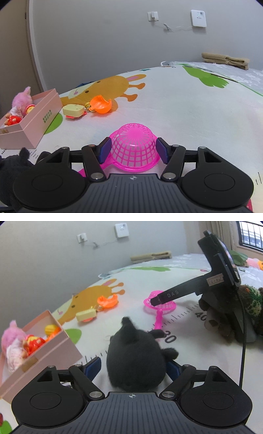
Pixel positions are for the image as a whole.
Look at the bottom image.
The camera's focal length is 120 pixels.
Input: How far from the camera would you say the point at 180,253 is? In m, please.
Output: Approximately 1.351 meters.
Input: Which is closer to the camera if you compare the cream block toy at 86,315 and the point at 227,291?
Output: It's the point at 227,291.
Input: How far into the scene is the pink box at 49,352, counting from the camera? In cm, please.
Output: Roughly 16.3 centimeters.
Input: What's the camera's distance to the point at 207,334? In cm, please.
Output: Somewhere near 19.2 centimeters.
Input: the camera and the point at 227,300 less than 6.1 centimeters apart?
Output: no
